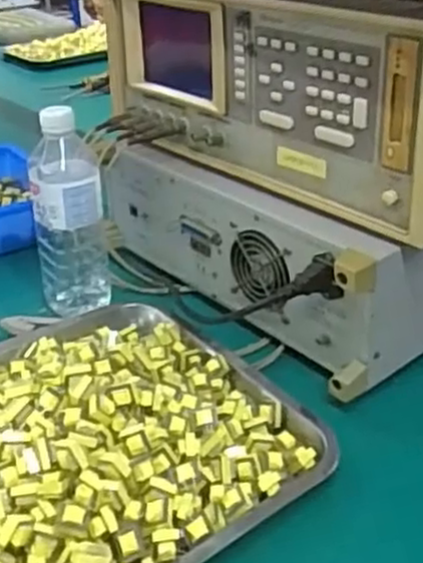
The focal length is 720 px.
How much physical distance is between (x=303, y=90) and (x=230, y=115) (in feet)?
0.334

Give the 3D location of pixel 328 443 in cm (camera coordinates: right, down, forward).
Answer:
(9.0, 12.2, 56.3)

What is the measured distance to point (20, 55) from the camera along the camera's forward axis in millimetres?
1840

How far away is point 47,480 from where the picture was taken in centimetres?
48.4

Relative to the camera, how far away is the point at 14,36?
1.968 metres

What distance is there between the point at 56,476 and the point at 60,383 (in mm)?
80

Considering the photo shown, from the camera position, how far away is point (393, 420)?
1.960 feet

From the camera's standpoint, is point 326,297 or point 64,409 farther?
point 326,297

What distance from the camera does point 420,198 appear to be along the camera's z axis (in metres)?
0.541

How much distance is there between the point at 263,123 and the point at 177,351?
220 millimetres

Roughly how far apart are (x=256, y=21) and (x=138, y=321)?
0.988ft

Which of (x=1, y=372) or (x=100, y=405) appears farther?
(x=1, y=372)

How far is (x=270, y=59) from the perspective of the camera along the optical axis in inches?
23.73

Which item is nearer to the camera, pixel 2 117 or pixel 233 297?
pixel 233 297

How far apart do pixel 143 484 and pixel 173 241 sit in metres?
0.326

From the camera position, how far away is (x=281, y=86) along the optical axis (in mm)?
606

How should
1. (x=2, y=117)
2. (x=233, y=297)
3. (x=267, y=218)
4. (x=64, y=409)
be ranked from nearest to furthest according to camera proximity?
1. (x=64, y=409)
2. (x=267, y=218)
3. (x=233, y=297)
4. (x=2, y=117)

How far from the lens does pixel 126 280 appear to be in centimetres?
79.4

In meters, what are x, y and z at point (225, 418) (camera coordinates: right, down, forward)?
(0.011, 0.102, 0.564)

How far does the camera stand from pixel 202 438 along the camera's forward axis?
538 millimetres

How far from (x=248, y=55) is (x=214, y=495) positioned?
1.194 ft

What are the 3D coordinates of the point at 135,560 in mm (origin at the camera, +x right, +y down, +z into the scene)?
(-47, 172, 477)

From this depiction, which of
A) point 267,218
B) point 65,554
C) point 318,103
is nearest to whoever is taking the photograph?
point 65,554
